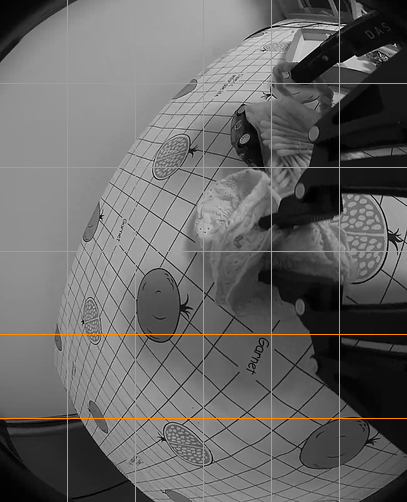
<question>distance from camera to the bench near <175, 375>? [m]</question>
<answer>0.151</answer>
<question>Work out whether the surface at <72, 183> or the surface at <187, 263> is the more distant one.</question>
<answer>surface at <72, 183></answer>
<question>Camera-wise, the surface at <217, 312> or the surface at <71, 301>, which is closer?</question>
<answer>surface at <217, 312></answer>
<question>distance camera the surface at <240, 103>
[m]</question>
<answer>0.186</answer>
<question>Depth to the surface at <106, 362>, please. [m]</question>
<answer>0.202</answer>
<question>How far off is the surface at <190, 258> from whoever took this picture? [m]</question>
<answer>0.170</answer>
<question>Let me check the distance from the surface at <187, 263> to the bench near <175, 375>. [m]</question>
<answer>0.109</answer>
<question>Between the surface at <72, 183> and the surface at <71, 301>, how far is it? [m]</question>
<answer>0.216</answer>
